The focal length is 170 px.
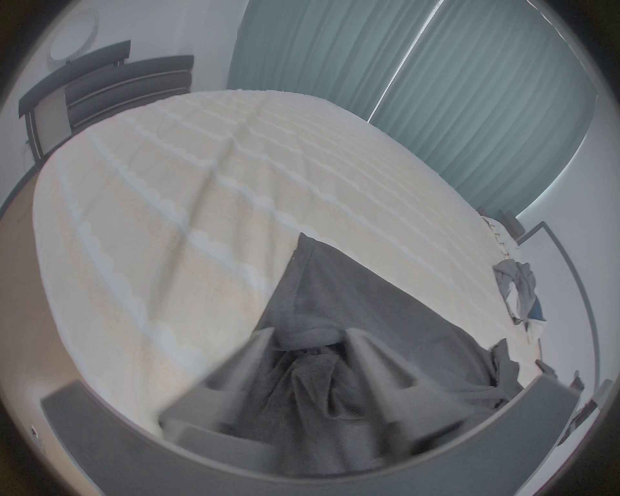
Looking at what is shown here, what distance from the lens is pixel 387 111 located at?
41.33 inches

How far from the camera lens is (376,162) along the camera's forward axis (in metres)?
0.412

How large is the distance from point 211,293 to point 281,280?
0.189 feet

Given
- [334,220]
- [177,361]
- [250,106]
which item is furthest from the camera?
[250,106]

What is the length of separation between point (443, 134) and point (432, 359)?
1.630 meters

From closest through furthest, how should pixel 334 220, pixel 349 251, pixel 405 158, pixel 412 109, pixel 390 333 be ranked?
pixel 390 333 < pixel 349 251 < pixel 334 220 < pixel 405 158 < pixel 412 109

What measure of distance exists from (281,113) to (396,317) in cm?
53.5

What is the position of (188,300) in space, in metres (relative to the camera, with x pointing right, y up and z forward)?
(-0.088, -0.038, 0.103)

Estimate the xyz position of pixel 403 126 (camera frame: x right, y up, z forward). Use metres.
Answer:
(0.776, 1.006, 1.073)

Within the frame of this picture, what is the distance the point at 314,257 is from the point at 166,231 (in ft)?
0.456

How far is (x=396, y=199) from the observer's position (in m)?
0.322

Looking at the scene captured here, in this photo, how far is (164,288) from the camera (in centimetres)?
10.0

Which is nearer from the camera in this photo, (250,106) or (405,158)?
(250,106)

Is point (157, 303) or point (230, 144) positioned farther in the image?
point (230, 144)

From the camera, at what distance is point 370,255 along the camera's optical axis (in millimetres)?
197

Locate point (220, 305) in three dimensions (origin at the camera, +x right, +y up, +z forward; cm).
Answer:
(-6.5, -4.2, 11.1)

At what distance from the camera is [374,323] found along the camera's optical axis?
0.458 ft

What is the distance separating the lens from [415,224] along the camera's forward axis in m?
0.295

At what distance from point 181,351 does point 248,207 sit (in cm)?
14.2

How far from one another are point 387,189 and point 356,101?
136.2cm

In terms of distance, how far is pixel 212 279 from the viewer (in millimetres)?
119

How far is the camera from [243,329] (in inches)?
4.29

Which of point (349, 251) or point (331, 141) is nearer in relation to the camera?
point (349, 251)
